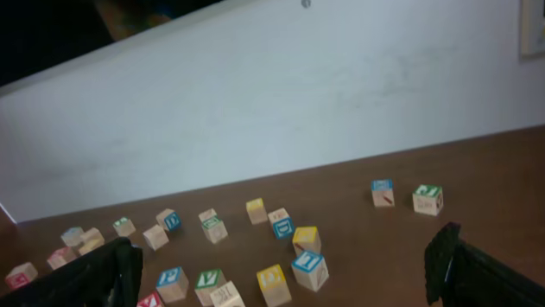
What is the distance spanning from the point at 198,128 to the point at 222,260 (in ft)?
1.126

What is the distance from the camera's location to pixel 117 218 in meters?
0.721

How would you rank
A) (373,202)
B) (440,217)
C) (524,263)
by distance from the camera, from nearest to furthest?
(524,263), (440,217), (373,202)

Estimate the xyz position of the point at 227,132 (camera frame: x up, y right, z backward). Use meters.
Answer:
(0.049, -0.107, -0.670)

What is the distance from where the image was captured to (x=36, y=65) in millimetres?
681

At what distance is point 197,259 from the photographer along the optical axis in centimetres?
46.8

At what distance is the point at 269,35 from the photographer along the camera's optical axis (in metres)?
0.570

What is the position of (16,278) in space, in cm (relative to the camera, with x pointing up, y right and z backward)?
(-23.9, -49.1, -53.2)

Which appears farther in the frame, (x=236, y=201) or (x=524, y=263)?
(x=236, y=201)

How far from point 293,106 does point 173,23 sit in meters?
0.312

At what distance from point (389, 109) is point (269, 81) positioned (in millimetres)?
261

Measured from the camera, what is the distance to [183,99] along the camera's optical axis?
65.4cm

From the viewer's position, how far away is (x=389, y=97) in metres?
0.580

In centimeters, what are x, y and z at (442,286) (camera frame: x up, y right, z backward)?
(-4.1, 5.2, -8.6)

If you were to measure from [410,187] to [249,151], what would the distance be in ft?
1.183

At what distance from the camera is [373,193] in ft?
1.505

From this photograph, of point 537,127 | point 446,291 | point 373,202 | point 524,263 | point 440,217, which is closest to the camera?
point 446,291

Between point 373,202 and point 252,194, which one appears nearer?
point 373,202

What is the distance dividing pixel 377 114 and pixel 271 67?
247mm

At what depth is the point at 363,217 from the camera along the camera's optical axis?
1.459ft

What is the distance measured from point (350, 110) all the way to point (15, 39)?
807mm

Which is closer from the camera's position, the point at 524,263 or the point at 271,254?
the point at 524,263

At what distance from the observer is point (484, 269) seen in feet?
0.230
